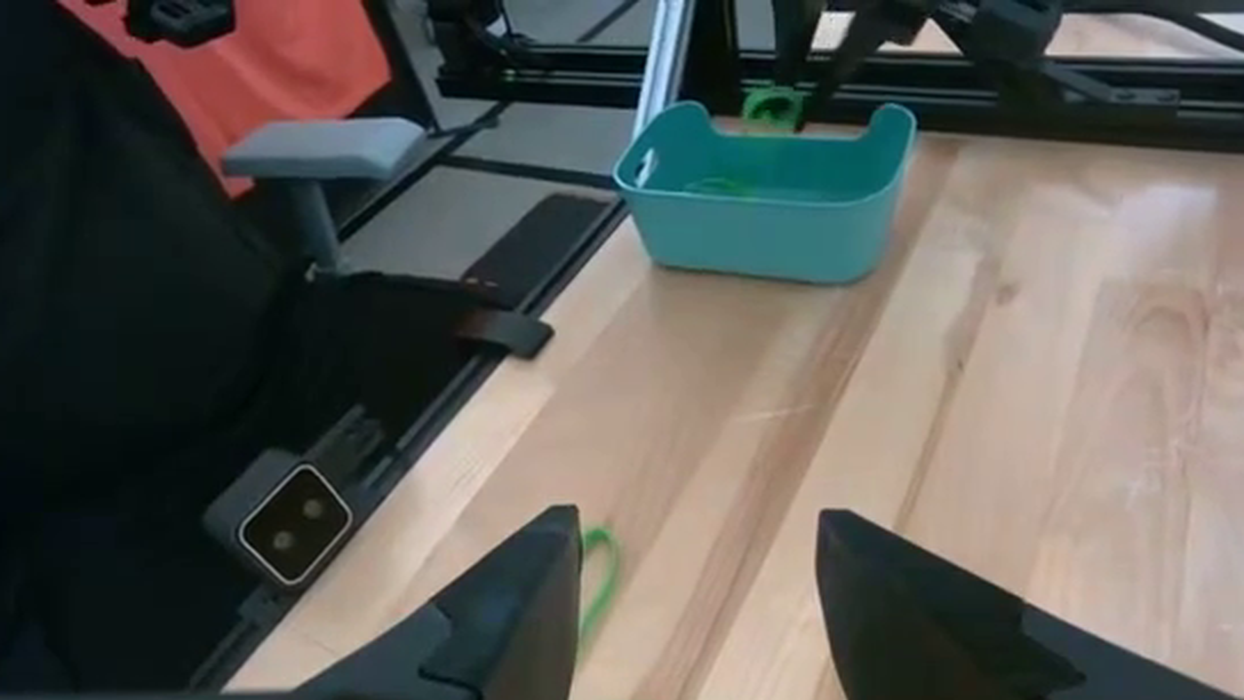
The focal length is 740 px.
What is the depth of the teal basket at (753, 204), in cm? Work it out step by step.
True size ~ 14.2 cm
Edge pixels: (620, 191), (897, 194)
Apparent size = sqrt((897 - 620)**2 + (194 - 191)**2) = 277 px
Distance from the camera = focal length * true size / apparent size = 740 * 14.2 / 277 = 37.9 cm
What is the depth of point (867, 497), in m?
0.312
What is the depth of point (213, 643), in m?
0.330
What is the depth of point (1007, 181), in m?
0.442
